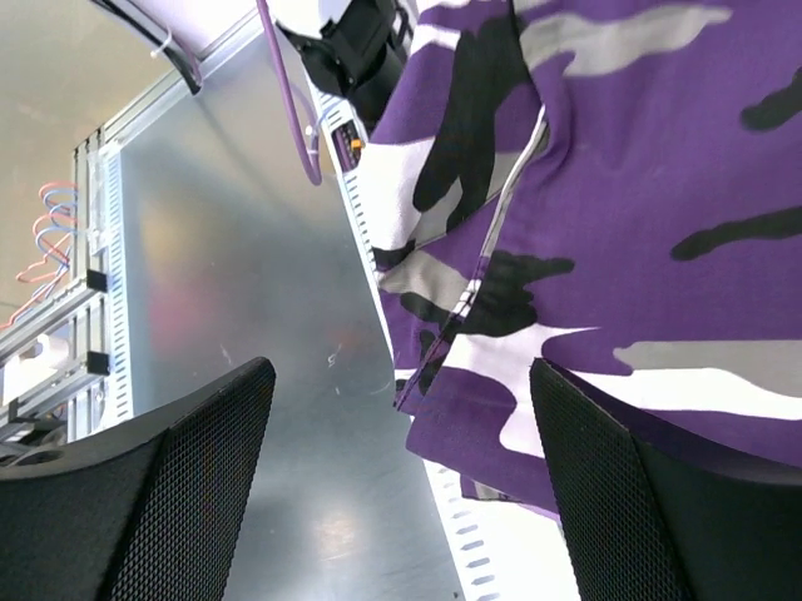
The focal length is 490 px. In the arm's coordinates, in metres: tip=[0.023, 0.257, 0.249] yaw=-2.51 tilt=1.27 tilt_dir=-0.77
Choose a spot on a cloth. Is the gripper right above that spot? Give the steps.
Cloth: pixel (633, 257)
Going straight down, the gripper lands at: (487, 393)
Gap right in the image ≈ 0.066 m
Gap up in the image ≈ 0.056 m
Image right, in the arm's axes = (cos(yaw), sin(yaw)) = (cos(-2.51), sin(-2.51)) = (-0.807, -0.590)
Image up, in the arm's axes = (-sin(yaw), cos(yaw)) = (0.590, -0.807)
Move = gap right * image right + gap up * image up = 0.066 * (-0.807, -0.590) + 0.056 * (0.590, -0.807) = (-0.020, -0.084) m
New position = tip + move = (0.023, 0.257) + (-0.020, -0.084) = (0.003, 0.173) m
Distance to move = sqrt((-0.020)^2 + (-0.084)^2) = 0.086 m
Lined up (within 0.02 m)? 0.086 >= 0.02, so no
